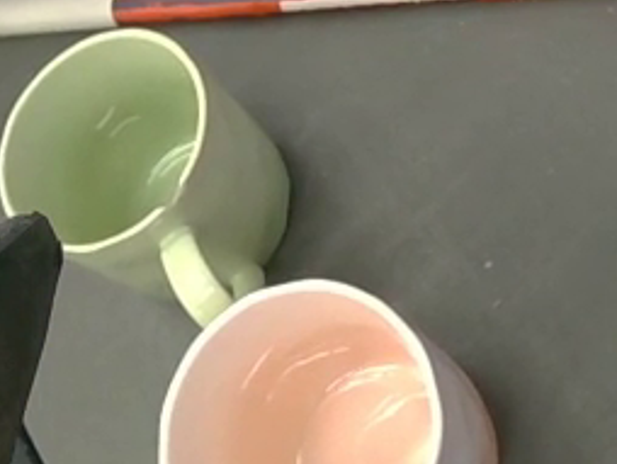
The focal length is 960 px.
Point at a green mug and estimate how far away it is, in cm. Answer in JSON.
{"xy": [110, 156], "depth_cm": 39.9}
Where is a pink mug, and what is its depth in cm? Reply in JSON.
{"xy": [317, 453], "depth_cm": 34.4}
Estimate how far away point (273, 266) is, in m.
0.395
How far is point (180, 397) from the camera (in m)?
0.287
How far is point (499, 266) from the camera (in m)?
0.362
